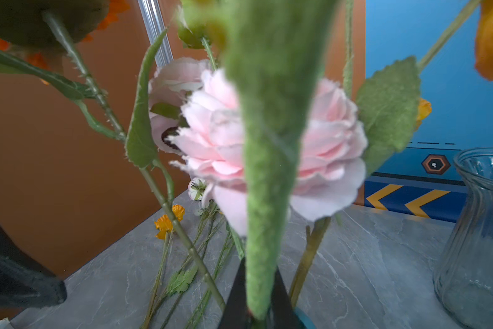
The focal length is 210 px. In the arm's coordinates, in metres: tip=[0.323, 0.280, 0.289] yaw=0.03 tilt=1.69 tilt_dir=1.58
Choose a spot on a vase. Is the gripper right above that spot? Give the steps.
Vase: at (488, 275)
Going straight down, the gripper lands at: (255, 266)
Offset right in the picture ≈ 0.256 m
Offset up in the picture ≈ 0.119 m (measured parallel to the ground, though from here the point appears below the landing spot)
Picture right, in the arm's axes = (cos(yaw), sin(yaw)) = (cos(0.03), sin(0.03)) = (1.000, 0.030)
Picture up, in the arm's axes = (-sin(yaw), cos(yaw)) = (-0.030, 1.000)
Move = offset right × picture right + offset up × picture up = 0.256 × (1.000, 0.030) + 0.119 × (-0.030, 1.000) = (0.252, 0.127) m
New position = tip + move = (0.323, 0.280) + (0.252, 0.127) = (0.575, 0.407) m
Distance to move = √(0.252² + 0.127²) = 0.282 m
Lined up (within 0.02 m)? 0.282 ≥ 0.02, so no
